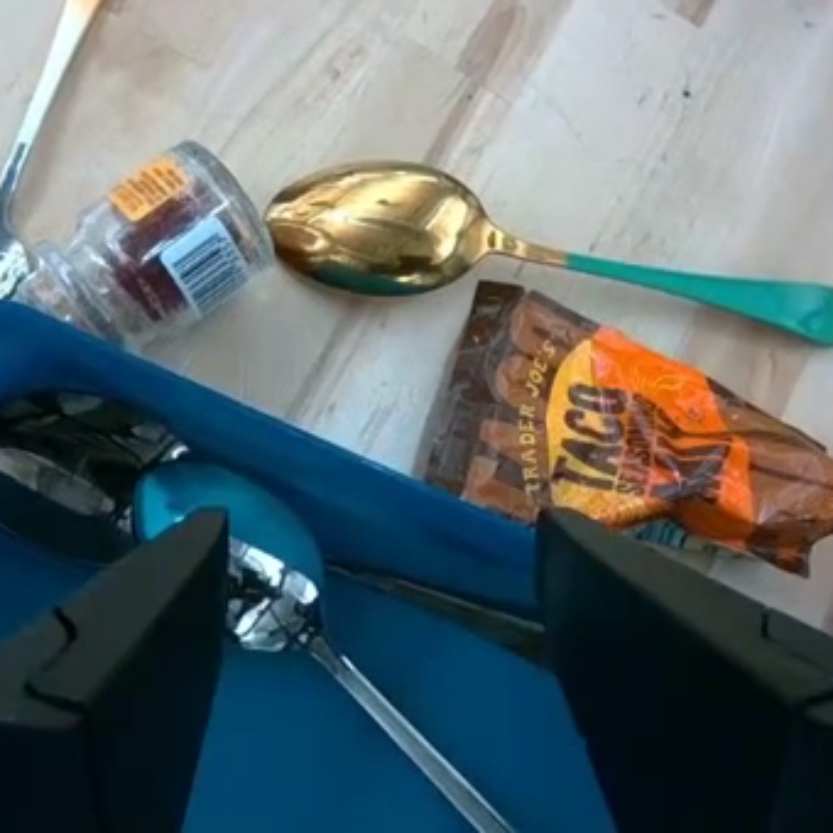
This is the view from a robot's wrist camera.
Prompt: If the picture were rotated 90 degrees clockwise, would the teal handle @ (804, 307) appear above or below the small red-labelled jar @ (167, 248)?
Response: below

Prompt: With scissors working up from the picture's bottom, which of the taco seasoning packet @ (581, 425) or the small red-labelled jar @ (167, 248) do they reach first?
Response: the taco seasoning packet

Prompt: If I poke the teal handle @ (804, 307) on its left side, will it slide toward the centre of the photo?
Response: no

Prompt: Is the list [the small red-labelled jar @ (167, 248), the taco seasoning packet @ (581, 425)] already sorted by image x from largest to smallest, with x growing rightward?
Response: no

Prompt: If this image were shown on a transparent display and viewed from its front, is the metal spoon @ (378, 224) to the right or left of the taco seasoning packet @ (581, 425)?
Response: left

